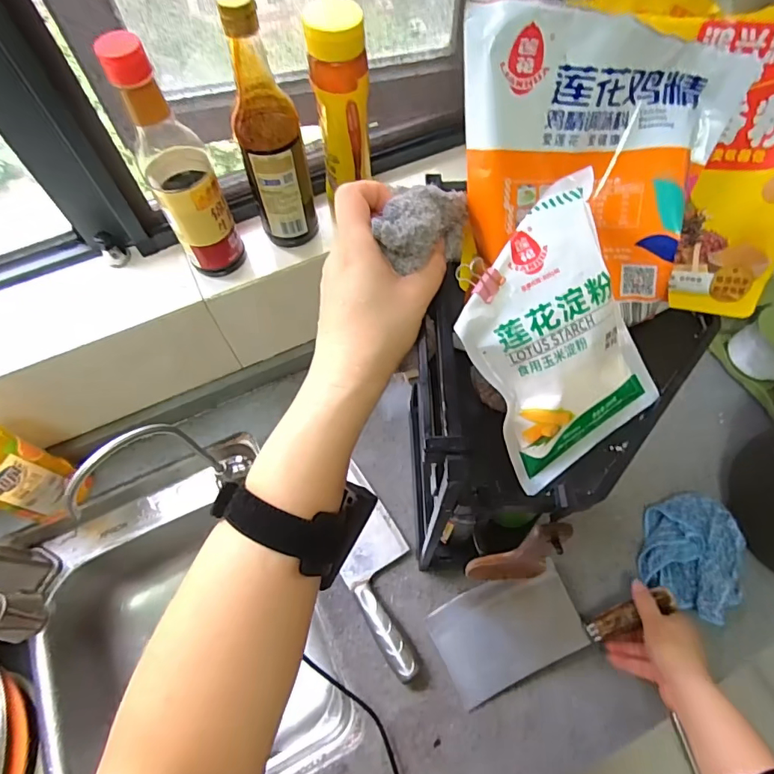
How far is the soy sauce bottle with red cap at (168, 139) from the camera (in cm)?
46.6
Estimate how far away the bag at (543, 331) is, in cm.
30.1
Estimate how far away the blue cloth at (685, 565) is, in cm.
57.3
